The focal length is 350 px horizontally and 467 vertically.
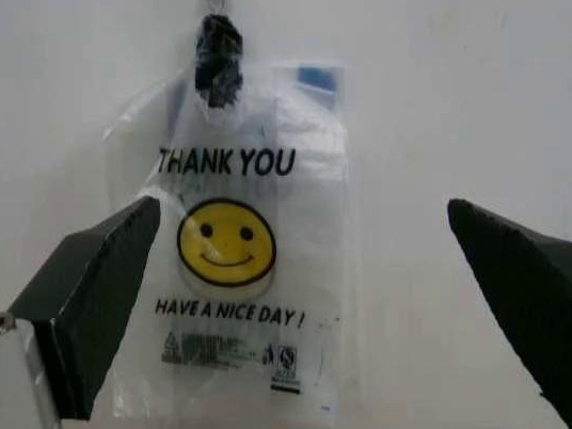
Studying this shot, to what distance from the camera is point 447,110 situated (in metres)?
0.404

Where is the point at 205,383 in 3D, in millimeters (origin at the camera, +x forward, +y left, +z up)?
(464, 109, -171)

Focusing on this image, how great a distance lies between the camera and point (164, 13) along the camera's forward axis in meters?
0.433

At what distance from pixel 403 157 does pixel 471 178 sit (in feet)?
0.255

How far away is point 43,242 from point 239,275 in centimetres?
32.0

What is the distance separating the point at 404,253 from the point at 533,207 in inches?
5.68

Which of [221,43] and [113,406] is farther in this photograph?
[113,406]

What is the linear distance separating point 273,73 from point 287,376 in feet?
0.927

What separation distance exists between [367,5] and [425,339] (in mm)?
312

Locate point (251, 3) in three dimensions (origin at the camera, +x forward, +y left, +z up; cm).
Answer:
(41.7, 4.3, 19.4)

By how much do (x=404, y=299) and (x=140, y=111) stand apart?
0.392 metres

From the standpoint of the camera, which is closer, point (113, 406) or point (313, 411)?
point (313, 411)

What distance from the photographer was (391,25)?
399mm

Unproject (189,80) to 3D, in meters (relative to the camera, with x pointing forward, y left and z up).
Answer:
(0.420, 0.120, 0.125)

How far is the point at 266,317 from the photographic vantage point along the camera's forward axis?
1.467 feet

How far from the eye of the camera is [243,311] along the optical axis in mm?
451

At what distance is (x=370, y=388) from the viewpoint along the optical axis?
1.523 ft

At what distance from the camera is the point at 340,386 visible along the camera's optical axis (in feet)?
1.515

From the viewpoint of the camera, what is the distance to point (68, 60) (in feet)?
1.511

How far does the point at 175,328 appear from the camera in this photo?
446 mm
